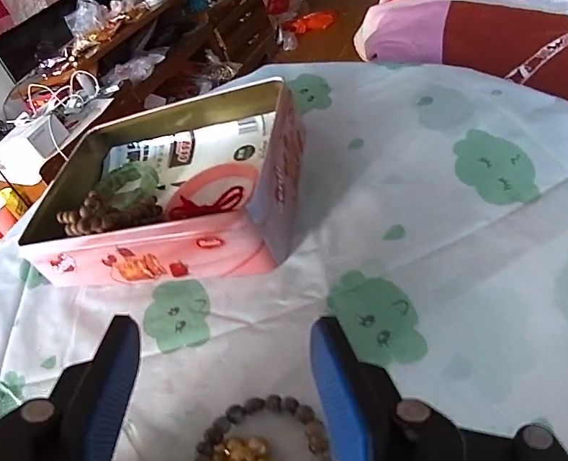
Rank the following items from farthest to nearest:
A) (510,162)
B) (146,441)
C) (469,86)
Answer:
(469,86)
(510,162)
(146,441)

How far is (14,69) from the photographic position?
1.239m

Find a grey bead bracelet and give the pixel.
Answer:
(268, 451)

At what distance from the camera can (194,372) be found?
0.709 feet

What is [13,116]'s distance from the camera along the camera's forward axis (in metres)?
1.329

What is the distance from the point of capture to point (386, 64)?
359 mm

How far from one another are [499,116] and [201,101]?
22.7cm

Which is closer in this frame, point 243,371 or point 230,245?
point 243,371

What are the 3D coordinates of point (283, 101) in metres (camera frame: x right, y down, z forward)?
(0.001, -0.089, 0.297)

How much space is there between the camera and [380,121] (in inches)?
12.04

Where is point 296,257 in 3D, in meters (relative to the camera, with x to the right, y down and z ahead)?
(0.007, 0.016, 0.252)

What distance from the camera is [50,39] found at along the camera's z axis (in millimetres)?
1324

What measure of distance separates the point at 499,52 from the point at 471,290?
34.8 centimetres

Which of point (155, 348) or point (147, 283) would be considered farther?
point (147, 283)

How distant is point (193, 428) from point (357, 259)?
120 mm

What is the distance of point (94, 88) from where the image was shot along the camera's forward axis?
1.212 metres

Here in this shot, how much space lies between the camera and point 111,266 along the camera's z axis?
0.272m

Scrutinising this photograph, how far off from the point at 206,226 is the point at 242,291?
0.044 meters
